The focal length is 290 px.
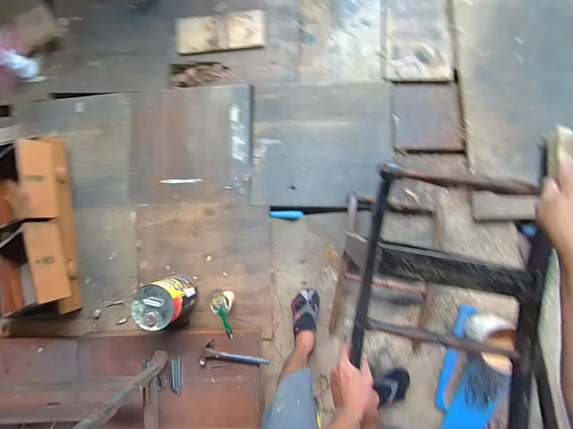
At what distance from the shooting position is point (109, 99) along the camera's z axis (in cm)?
137.7

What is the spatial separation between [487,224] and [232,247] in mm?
1059

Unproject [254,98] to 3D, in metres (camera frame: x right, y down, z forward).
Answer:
(-0.150, -0.543, 1.342)

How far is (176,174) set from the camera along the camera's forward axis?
4.287 ft

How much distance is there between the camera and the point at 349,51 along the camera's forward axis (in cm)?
132.8

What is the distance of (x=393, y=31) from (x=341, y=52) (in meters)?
0.256

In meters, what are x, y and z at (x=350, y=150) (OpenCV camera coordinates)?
(0.273, -0.276, 1.232)

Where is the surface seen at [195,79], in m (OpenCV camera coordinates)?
(-0.442, -0.657, 1.393)

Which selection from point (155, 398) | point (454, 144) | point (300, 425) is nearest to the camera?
point (300, 425)

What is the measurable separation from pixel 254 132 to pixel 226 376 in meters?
1.044

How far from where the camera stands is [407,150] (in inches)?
50.87

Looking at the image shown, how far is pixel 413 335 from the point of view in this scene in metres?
0.618

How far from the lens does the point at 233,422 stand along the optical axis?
1161mm

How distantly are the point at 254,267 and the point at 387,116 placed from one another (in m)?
0.878

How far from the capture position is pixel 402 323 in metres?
1.201

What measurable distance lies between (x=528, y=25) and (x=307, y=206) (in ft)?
4.212

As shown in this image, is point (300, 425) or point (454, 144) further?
point (454, 144)

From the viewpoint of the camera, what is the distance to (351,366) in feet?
1.987

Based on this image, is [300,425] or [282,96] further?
[282,96]

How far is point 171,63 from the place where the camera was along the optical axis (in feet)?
4.566

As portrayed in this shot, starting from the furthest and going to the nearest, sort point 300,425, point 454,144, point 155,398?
point 454,144, point 155,398, point 300,425

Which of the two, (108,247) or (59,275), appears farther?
(108,247)

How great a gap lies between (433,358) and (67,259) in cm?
161.8
